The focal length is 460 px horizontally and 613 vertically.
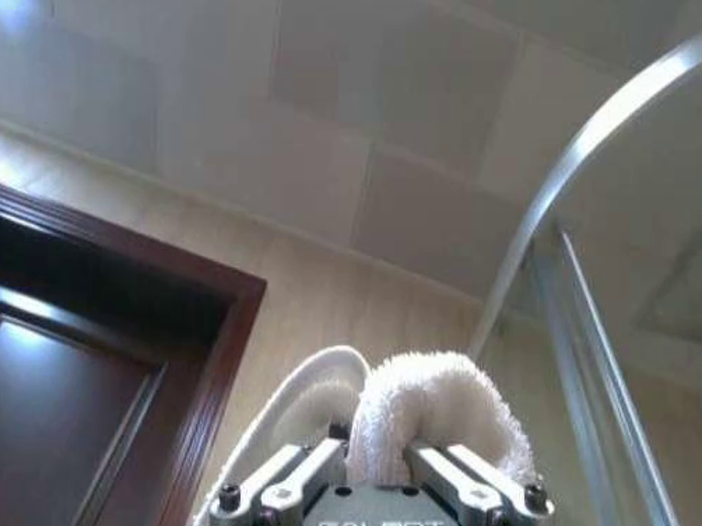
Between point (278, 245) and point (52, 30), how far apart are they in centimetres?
78.3

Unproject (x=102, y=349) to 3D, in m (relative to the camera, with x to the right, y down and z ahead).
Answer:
(-0.654, 0.169, 1.169)

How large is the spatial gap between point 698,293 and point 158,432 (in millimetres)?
1479

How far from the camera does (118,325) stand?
1.22 meters

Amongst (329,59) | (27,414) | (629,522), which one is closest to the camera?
(629,522)

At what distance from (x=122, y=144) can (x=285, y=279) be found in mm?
615

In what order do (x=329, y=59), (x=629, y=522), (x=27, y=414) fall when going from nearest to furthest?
1. (x=629, y=522)
2. (x=27, y=414)
3. (x=329, y=59)

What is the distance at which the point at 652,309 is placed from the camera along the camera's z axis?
1348 mm

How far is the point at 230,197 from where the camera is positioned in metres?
1.44

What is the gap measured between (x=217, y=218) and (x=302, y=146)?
1.091 feet

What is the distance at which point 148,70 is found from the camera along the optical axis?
1.29 meters

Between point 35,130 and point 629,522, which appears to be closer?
point 629,522

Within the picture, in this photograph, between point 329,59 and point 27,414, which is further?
point 329,59

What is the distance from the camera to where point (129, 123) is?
1.38 meters

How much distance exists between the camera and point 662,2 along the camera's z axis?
1.06 metres

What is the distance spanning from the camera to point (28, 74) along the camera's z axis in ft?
4.43

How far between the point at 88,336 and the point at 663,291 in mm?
1604

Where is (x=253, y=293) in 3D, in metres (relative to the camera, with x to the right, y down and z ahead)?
(-0.266, 0.061, 1.224)

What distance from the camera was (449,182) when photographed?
131.5 centimetres

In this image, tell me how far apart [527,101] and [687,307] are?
66.6 cm

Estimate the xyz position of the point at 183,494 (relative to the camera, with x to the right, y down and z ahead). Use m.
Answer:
(-0.318, 0.329, 0.840)

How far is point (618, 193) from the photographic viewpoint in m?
1.22
